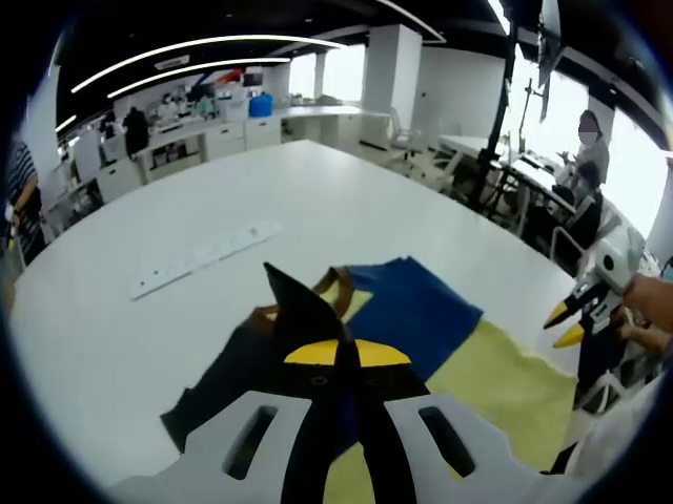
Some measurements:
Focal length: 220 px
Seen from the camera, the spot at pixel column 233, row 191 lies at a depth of 50 cm.
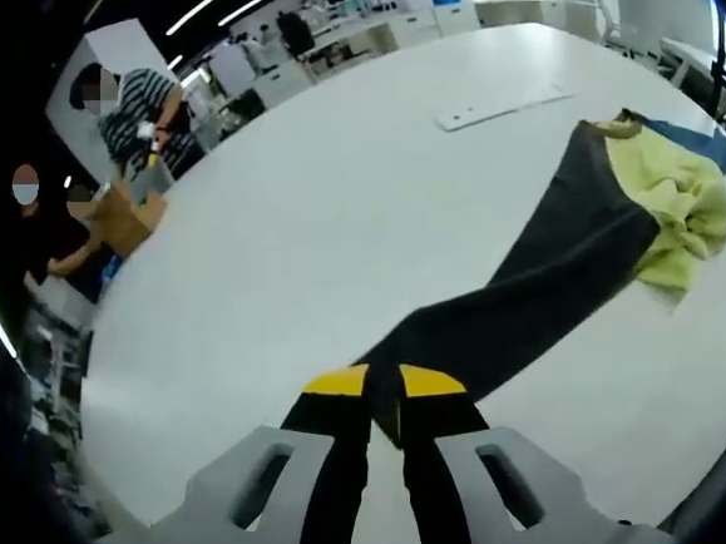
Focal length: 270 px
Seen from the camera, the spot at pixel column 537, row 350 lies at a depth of 17 cm.
